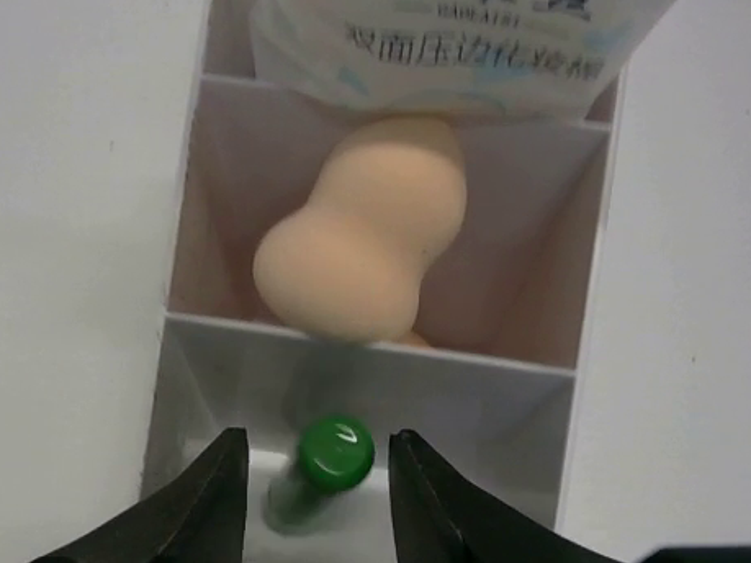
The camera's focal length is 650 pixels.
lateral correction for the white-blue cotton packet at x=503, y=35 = right
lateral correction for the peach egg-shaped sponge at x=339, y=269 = 5 mm right
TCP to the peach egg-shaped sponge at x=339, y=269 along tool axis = 22 mm
